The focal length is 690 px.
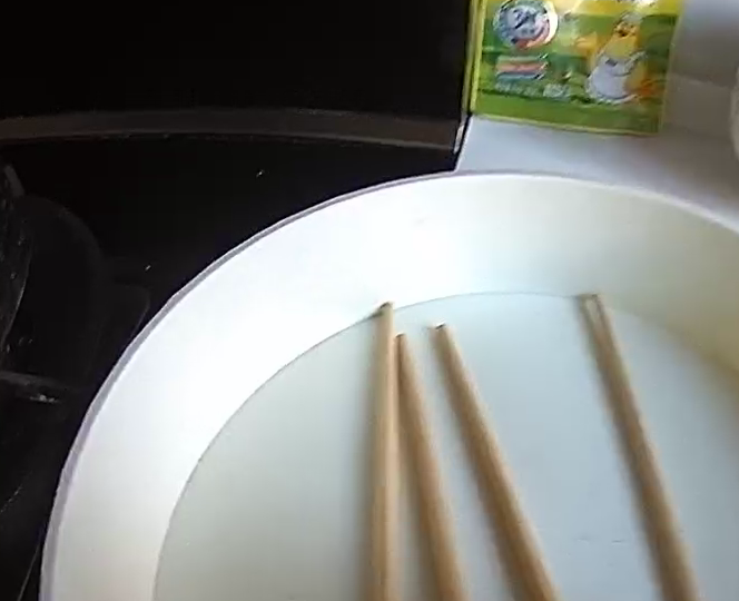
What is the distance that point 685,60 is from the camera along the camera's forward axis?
405 mm

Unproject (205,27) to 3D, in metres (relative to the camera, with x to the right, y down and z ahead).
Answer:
(-0.104, -0.172, 0.393)

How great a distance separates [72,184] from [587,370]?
0.337m

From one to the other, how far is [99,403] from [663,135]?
39.2 cm

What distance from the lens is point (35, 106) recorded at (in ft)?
1.494

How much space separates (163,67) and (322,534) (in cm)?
33.2

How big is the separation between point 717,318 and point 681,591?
116 mm

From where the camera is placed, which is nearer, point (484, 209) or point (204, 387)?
point (204, 387)

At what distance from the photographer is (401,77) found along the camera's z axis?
39.6 centimetres

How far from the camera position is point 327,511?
8.72 inches

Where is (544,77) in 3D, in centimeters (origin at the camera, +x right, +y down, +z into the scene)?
(10.5, -14.6, 41.0)

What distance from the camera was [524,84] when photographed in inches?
16.40

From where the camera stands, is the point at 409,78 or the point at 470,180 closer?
the point at 470,180

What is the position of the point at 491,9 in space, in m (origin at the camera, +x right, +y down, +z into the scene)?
(0.069, -0.186, 0.398)

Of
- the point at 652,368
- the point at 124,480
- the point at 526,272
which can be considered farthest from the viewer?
the point at 526,272

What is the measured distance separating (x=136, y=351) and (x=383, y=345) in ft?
0.329

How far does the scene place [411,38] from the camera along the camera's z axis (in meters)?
0.376

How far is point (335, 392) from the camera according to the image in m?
0.254

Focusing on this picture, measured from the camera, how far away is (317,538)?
21.4cm

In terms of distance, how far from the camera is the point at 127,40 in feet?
1.337

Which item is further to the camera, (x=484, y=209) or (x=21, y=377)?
(x=484, y=209)

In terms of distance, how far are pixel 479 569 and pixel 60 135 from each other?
42.1cm

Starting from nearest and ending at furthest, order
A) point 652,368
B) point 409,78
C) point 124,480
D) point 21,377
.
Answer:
point 124,480, point 21,377, point 652,368, point 409,78
